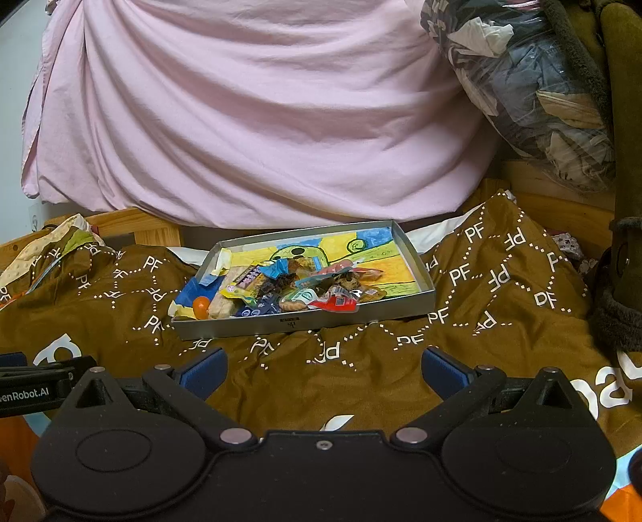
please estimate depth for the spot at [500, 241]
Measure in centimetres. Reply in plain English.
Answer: The spot at [500, 241] sits 36.8 centimetres from the camera.
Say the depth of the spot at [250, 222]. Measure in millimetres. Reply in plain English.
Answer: Along the camera's viewing axis, the spot at [250, 222] is 554 millimetres out.
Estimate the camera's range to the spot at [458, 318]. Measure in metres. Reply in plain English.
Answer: The distance from the camera to the spot at [458, 318] is 0.358 metres.
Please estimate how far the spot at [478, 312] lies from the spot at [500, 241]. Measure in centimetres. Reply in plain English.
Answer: Going straight from the spot at [478, 312] to the spot at [500, 241] covers 11.2 centimetres.
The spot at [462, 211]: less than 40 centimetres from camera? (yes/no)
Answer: no
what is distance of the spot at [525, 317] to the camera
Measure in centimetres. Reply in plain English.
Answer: The spot at [525, 317] has a depth from the camera of 28.1 centimetres.
